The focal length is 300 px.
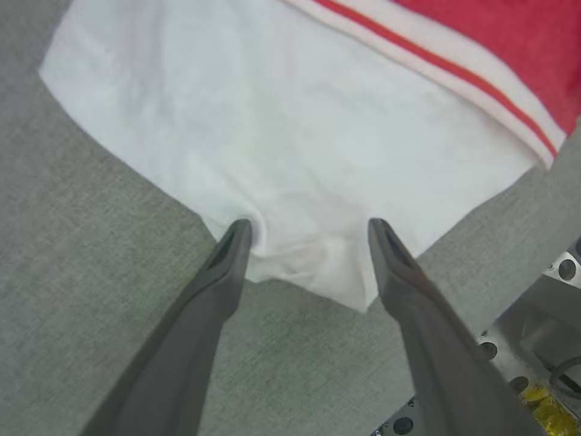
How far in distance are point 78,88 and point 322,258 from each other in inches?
4.10

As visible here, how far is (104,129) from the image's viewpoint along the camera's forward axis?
99mm

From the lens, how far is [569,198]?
0.422 ft

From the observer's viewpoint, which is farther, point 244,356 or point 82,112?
point 244,356

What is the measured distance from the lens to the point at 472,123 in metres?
0.11

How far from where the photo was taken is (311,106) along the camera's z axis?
0.339ft

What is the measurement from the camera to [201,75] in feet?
0.32

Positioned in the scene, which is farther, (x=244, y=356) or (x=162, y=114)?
(x=244, y=356)

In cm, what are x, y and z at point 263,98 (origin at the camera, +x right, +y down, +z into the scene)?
(-0.9, -4.1, 10.0)

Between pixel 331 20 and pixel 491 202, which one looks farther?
pixel 491 202

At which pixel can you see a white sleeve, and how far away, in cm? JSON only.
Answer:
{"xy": [287, 120], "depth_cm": 10.4}

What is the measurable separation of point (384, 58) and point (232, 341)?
0.404 feet

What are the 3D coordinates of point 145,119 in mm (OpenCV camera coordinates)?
(-49, -33, 99)

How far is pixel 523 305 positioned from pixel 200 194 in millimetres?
407

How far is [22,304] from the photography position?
10.9 cm

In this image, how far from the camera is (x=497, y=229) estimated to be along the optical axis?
0.13 metres

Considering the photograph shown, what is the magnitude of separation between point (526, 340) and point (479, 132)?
344 mm

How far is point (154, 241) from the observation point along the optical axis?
0.357 feet
